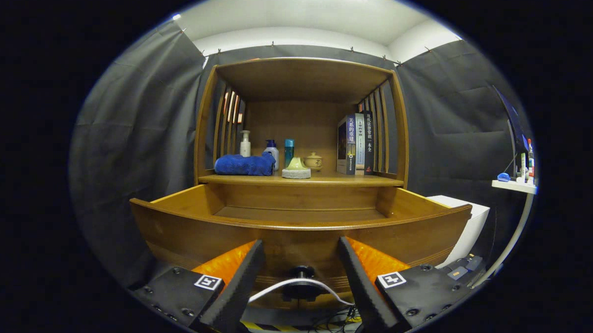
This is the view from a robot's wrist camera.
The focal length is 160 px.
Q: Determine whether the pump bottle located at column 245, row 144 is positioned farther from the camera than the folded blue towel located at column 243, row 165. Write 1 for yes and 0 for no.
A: 1
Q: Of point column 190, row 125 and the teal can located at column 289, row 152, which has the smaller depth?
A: The teal can located at column 289, row 152
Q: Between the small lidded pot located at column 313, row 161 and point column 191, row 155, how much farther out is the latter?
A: Approximately 43cm
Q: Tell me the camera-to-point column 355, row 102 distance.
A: Approximately 70cm
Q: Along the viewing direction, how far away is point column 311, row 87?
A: Approximately 57cm
